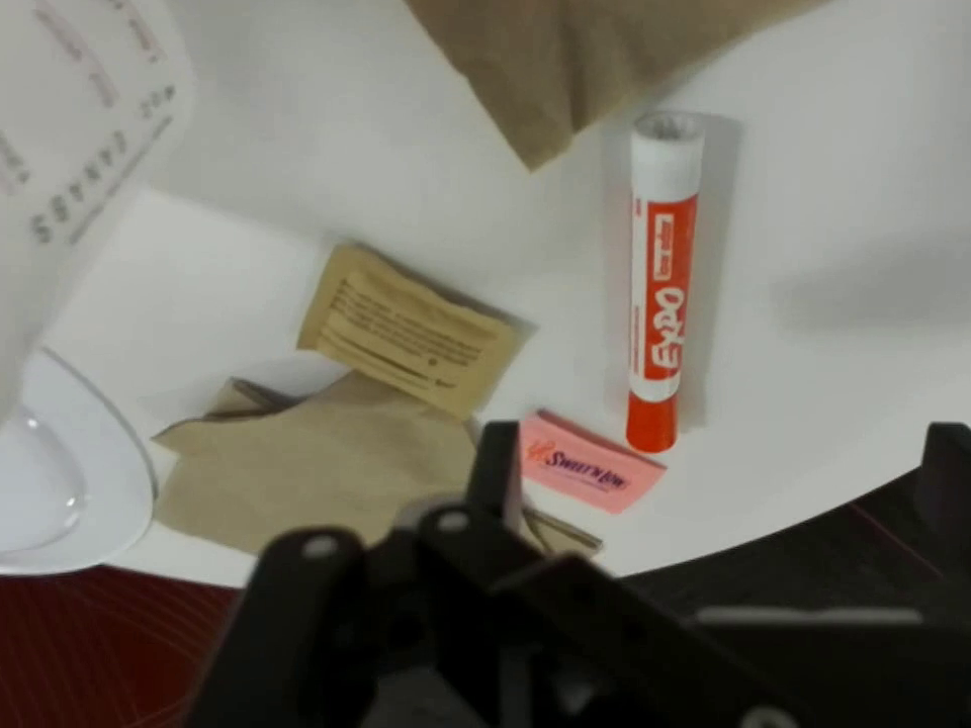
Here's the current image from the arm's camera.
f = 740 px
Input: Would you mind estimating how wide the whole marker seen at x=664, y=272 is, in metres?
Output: Approximately 0.018 metres
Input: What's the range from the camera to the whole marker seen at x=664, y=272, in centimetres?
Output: Approximately 21.1 centimetres
